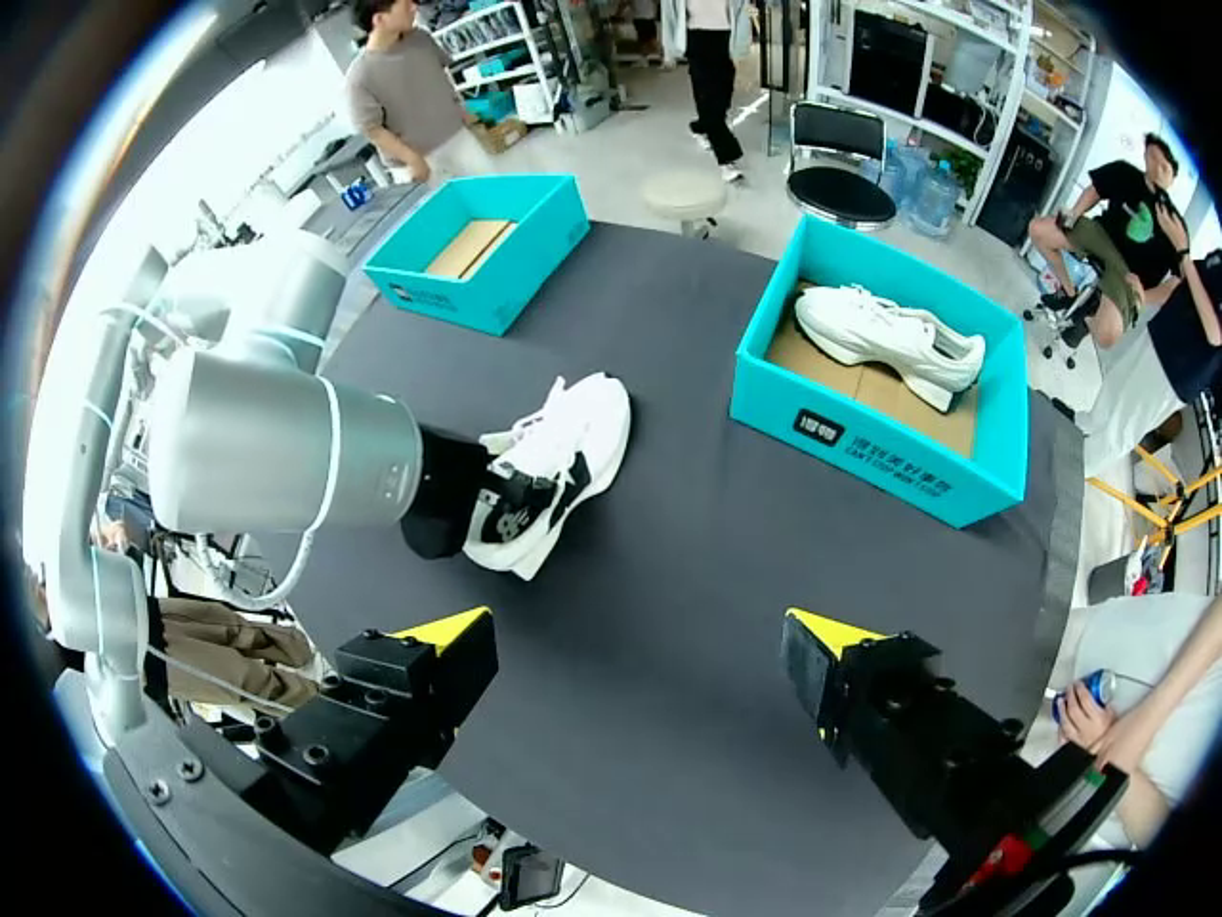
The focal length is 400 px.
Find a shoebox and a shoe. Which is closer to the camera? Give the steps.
Shoebox: pixel (957, 463), depth ~ 32.1 cm
Shoe: pixel (558, 459), depth ~ 47.0 cm
Depths: 32.1 < 47.0
Closer to the camera: shoebox
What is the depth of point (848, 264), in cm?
49.3
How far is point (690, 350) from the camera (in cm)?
56.3
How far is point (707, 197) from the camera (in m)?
1.183
